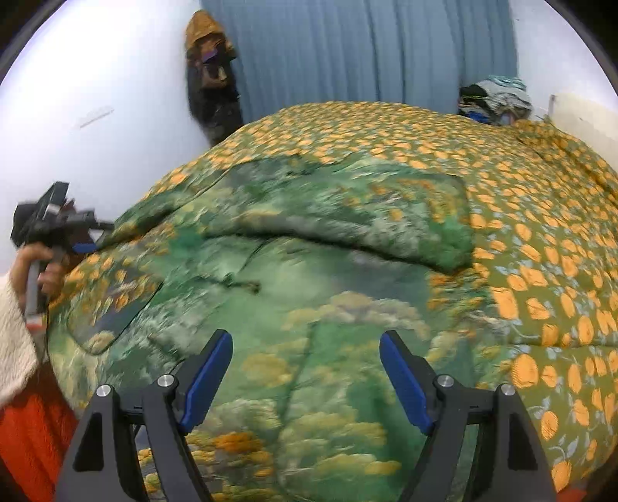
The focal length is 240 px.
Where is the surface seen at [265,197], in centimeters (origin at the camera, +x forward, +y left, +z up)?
(35.0, 6.0, 10.7)

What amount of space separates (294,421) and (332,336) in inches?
2.76

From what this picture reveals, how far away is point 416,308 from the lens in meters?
0.184

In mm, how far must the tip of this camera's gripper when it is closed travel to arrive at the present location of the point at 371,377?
59

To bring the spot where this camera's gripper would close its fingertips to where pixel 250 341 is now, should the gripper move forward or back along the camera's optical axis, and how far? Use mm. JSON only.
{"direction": "forward", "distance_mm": 49}

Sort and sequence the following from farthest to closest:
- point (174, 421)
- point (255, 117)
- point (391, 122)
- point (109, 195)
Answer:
1. point (255, 117)
2. point (109, 195)
3. point (391, 122)
4. point (174, 421)

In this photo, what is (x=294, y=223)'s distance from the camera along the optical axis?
0.275 m

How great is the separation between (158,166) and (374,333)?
2.266 metres

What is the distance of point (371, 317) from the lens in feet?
0.594

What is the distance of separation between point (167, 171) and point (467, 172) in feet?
7.425

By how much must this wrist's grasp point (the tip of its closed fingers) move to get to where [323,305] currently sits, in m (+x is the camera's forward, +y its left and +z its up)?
(0.069, -0.015, 0.004)

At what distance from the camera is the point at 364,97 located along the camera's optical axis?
1.748 metres

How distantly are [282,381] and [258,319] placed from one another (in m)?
0.062

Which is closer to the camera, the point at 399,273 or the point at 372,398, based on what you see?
the point at 372,398

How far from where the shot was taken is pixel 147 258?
292 mm

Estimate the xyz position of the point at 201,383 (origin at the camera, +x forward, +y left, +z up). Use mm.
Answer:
(73, 38, -43)

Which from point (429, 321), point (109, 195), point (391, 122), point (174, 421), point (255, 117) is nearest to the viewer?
point (174, 421)

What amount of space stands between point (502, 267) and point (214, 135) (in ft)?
8.712

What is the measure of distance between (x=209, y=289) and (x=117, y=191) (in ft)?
6.268

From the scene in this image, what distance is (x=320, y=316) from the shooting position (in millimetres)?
189

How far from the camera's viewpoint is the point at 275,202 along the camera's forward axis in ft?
1.050

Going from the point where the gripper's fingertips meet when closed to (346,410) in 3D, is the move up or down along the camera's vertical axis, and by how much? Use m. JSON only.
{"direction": "down", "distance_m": 0.053}

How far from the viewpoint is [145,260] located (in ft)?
0.944

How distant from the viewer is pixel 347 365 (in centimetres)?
15.1

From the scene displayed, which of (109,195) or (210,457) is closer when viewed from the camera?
(210,457)

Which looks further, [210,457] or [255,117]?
[255,117]

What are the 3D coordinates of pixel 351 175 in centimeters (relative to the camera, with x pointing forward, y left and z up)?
(35.0, -7.4, 14.4)
